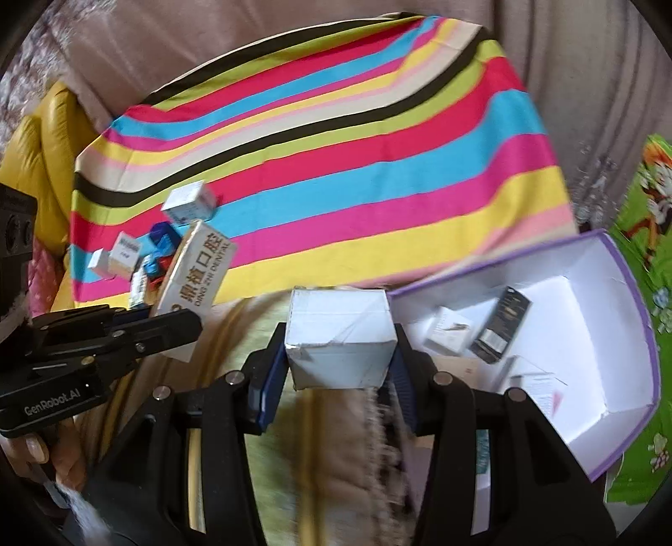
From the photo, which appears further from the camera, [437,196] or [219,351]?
[437,196]

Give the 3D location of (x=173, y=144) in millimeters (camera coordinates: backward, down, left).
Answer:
(-486, -286, 406)

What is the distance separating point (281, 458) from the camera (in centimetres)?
9.6

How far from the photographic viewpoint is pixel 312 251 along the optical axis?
0.247 meters

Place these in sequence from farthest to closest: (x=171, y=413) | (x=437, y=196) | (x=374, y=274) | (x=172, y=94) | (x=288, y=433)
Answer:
(x=172, y=94)
(x=437, y=196)
(x=374, y=274)
(x=288, y=433)
(x=171, y=413)

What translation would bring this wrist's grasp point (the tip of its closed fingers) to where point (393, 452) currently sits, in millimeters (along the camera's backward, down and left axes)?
(-1, 86, -33)

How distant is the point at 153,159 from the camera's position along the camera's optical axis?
0.460 meters

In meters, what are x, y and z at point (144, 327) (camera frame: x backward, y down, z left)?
(-0.093, 0.031, 0.092)

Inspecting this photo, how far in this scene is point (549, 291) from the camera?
26.8 centimetres

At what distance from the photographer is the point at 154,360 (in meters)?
0.138

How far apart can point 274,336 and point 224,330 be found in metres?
0.084

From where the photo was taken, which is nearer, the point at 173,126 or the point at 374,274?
the point at 374,274

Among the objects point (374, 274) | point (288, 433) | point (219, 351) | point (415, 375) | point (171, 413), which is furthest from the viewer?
point (374, 274)

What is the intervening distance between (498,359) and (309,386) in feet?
0.686

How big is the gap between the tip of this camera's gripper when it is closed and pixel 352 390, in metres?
0.042

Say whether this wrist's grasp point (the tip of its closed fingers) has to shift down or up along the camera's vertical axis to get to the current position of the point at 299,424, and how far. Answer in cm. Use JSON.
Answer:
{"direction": "down", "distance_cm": 4.6}

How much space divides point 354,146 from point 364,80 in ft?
0.793

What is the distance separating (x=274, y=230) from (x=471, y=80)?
334 mm

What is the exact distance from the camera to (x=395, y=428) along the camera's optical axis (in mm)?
147

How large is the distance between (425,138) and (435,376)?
305 mm

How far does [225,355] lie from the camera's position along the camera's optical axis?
14.2 cm

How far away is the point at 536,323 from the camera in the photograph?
0.255 metres

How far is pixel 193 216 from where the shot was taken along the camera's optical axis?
0.964 feet

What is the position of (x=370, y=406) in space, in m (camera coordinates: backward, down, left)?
(-0.141, 0.089, -0.018)

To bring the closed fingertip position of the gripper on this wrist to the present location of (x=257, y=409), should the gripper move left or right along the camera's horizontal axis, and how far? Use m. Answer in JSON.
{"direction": "left", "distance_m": 0.025}

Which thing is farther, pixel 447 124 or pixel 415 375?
pixel 447 124

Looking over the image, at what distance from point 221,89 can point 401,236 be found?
2.008ft
